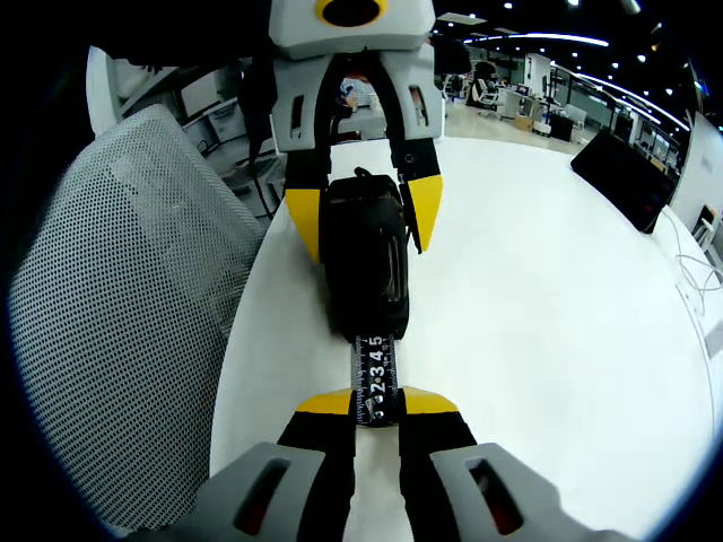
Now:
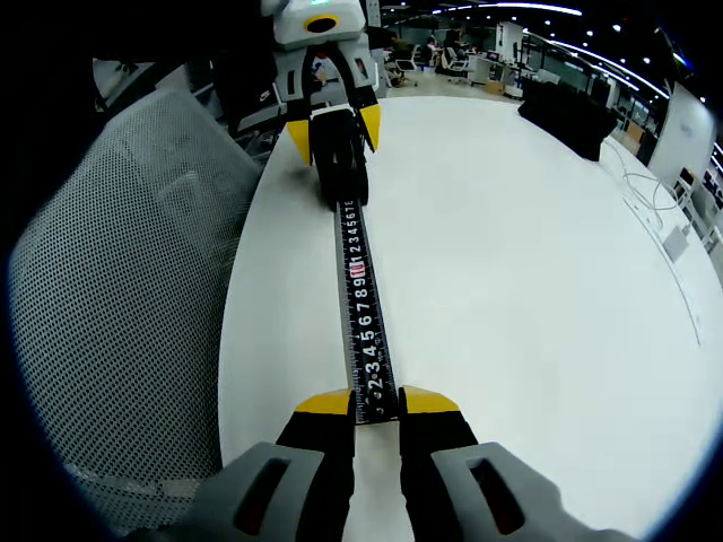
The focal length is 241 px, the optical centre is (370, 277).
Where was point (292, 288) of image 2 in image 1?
hidden
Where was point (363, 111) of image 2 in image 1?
[414, 183]
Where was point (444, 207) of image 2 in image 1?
[508, 347]
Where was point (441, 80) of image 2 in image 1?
[470, 113]
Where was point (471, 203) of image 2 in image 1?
[541, 338]
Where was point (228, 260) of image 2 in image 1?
[213, 368]
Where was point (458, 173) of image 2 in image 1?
[524, 277]
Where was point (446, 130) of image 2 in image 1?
[502, 194]
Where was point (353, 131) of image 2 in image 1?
[393, 229]
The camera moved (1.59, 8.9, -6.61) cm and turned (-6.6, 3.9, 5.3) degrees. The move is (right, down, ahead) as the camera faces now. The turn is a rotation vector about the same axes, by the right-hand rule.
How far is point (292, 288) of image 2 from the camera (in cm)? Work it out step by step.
Same point in image 1: hidden, so can't triangulate
Estimated depth ~ 18.0 cm
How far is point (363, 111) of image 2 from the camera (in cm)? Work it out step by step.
Same point in image 1: (414, 183)
Lens distortion: too large to triangulate
Estimated depth ~ 18.6 cm
